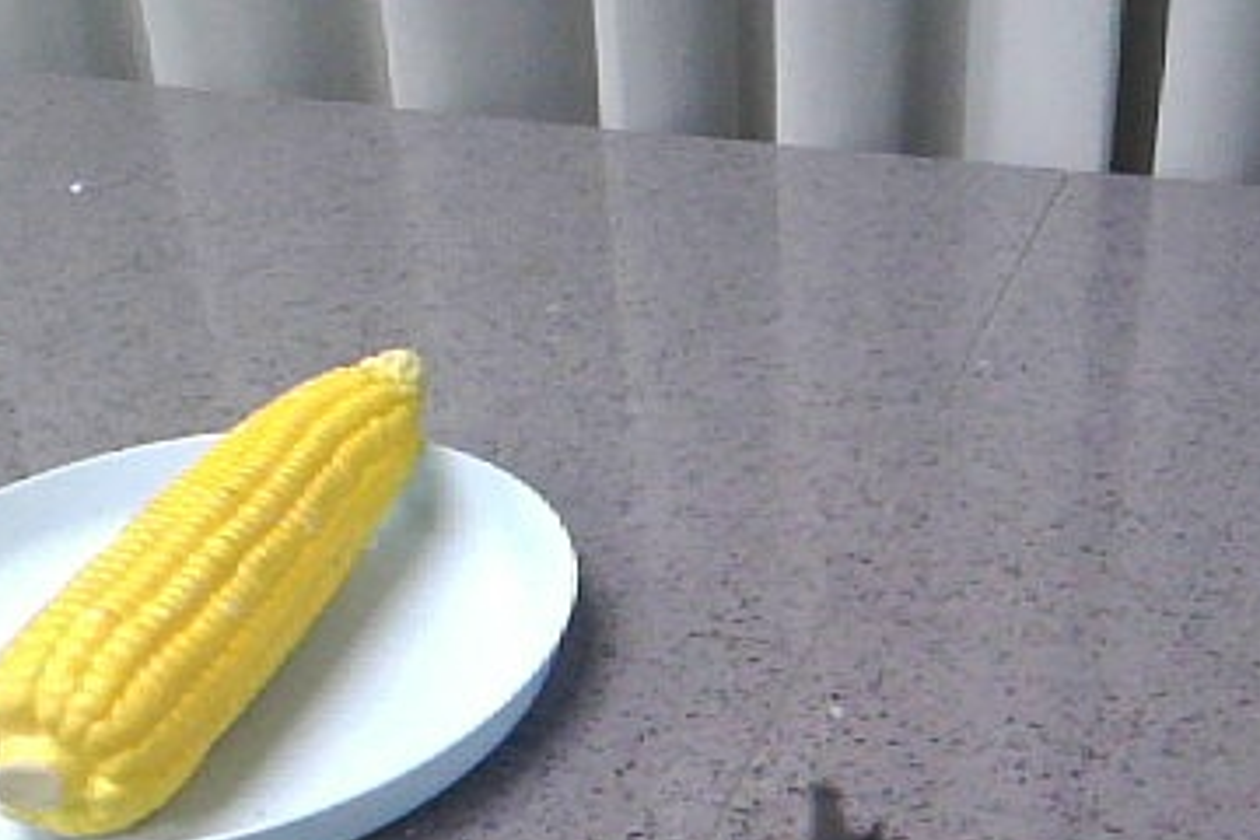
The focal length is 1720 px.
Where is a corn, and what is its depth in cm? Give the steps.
Location: (124, 677)
Edge pixels: (135, 518), (289, 650)
Size in pixels = √((289 - 135)² + (650 - 518)²) = 203 px
True size ≈ 4.6 cm
Depth = focal length × true size / size in pixels = 1720 × 4.6 / 203 = 39.0 cm
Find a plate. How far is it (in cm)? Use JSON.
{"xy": [428, 656], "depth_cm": 43.5}
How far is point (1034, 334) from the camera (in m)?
0.608
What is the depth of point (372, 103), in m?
0.881
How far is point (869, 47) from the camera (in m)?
0.778
